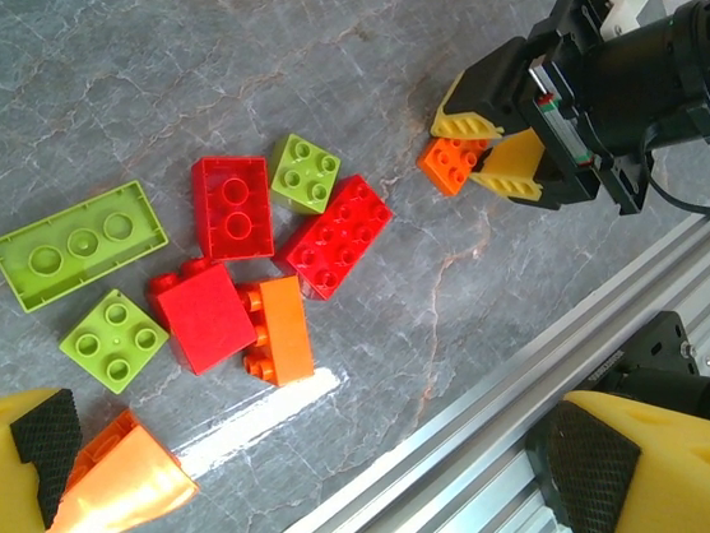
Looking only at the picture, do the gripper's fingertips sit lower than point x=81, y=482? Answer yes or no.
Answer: no
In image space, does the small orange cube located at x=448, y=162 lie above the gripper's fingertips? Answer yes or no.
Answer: yes
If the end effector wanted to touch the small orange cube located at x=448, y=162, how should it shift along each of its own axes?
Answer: right by 82 millimetres, down by 26 millimetres, forward by 228 millimetres
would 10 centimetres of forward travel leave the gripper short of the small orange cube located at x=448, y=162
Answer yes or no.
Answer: yes
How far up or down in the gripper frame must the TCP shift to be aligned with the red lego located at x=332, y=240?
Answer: down by 45 millimetres
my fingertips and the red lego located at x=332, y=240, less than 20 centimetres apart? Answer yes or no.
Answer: yes
